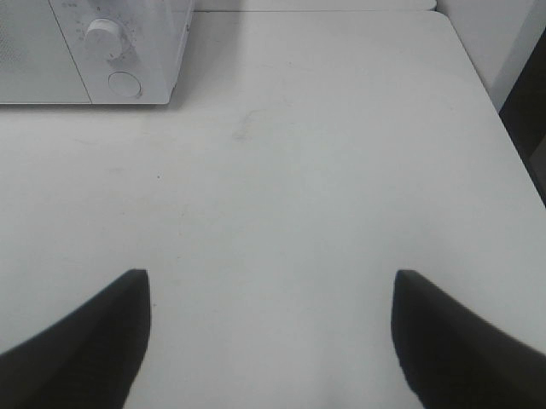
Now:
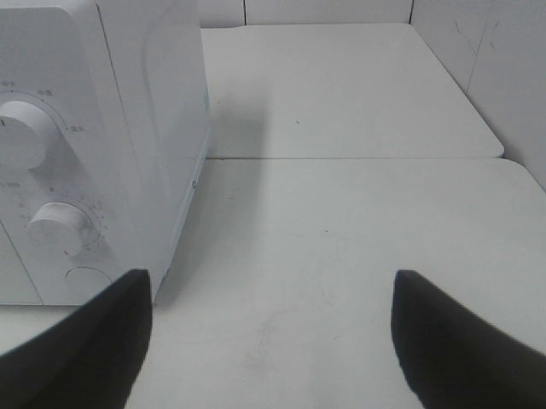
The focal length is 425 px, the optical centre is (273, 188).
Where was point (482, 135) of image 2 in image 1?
out of view
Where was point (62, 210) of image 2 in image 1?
[107, 24]
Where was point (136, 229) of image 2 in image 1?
[155, 42]
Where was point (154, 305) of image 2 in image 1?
[168, 107]
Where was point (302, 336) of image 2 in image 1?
[270, 124]
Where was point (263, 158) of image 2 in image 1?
[241, 10]
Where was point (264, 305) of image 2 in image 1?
[244, 107]
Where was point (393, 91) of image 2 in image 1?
out of view
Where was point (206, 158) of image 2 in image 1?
[195, 11]
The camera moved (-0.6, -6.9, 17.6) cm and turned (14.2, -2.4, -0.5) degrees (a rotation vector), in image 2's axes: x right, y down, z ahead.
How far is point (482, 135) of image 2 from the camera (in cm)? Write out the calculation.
In image 1: out of view, so can't triangulate
Estimated depth ≈ 60.3 cm
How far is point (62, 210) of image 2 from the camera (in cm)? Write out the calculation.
In image 1: (107, 24)
Lens distortion: small
Corrected for the turn = (107, 24) rotated by (-14.2, 2.4, 0.5) degrees = (137, 137)
Disparity in x = 137 - 62 = 75 px
Pixels from centre = 137 - 273 = -136 px
Depth = (focal length · move right - pixels from centre · move ahead) / disparity = (425 · (-0.6) - (-136) · 17.6) / 75 = (-255 - (-2393.6)) / 75 = 2138.6 / 75 = 28.5 cm
